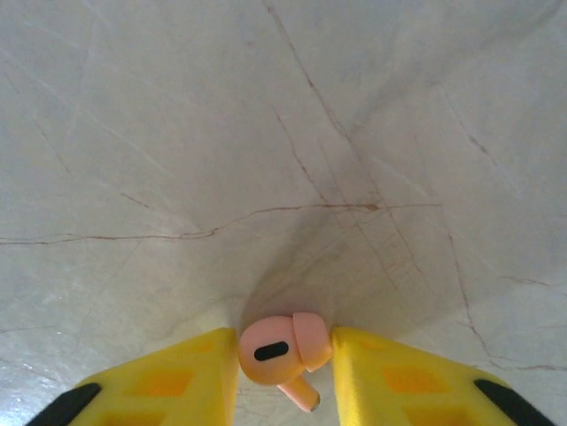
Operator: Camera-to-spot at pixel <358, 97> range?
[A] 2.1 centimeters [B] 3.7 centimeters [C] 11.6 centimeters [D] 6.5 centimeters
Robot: [D] 6.5 centimeters
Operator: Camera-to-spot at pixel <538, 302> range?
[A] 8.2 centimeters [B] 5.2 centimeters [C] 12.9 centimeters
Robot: [A] 8.2 centimeters
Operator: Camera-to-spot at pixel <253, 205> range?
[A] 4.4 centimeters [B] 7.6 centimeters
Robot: [B] 7.6 centimeters
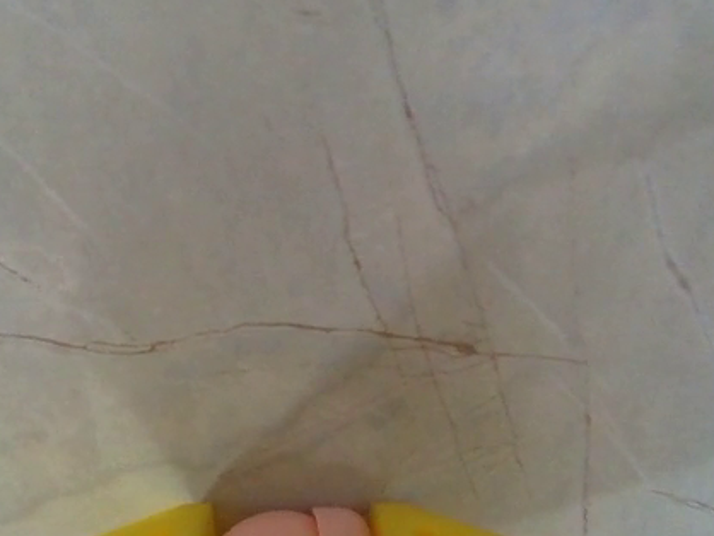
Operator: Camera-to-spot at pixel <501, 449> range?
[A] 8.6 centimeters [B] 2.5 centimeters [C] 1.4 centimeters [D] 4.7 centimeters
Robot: [A] 8.6 centimeters
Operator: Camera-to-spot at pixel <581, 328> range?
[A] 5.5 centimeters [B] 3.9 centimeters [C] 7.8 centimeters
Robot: [C] 7.8 centimeters
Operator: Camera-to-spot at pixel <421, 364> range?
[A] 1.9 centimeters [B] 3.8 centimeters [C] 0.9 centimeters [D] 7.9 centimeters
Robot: [D] 7.9 centimeters
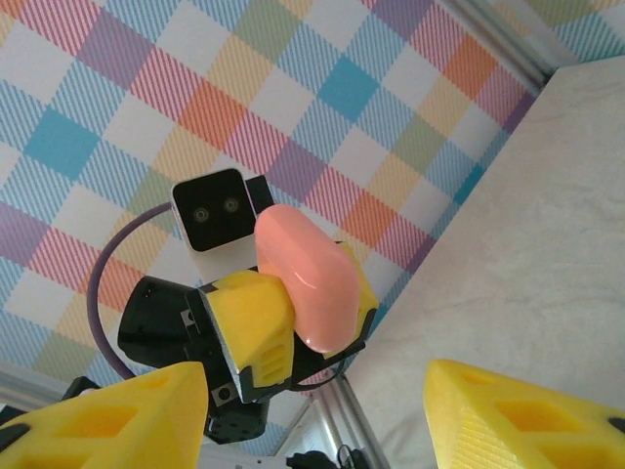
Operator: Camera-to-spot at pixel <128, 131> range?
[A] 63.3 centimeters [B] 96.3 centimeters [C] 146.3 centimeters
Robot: [A] 63.3 centimeters
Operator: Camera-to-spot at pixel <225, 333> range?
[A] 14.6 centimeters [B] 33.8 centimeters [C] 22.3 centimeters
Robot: [A] 14.6 centimeters
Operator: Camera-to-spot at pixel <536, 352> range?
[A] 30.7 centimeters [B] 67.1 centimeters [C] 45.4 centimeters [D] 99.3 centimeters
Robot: [C] 45.4 centimeters
